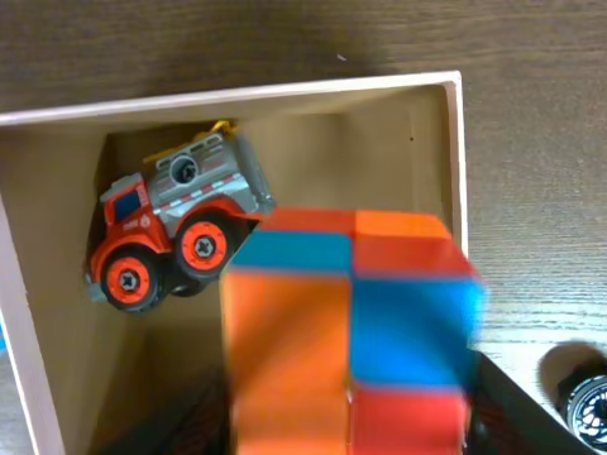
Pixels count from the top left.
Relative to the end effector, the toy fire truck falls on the left.
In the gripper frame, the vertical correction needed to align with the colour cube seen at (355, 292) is 1.2 inches up.
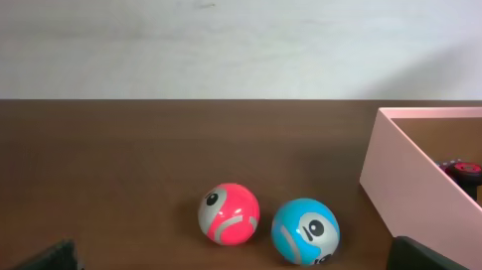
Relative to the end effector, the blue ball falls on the right.
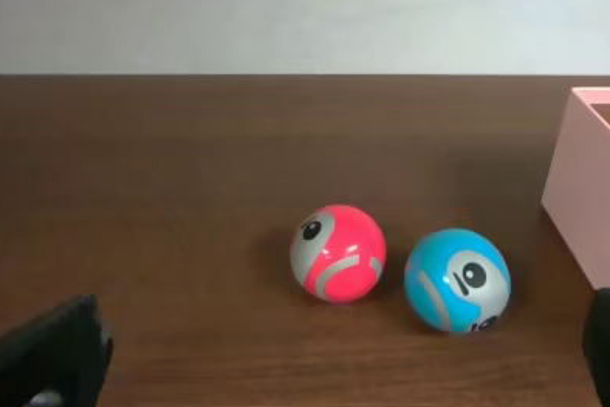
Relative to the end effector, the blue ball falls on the right.
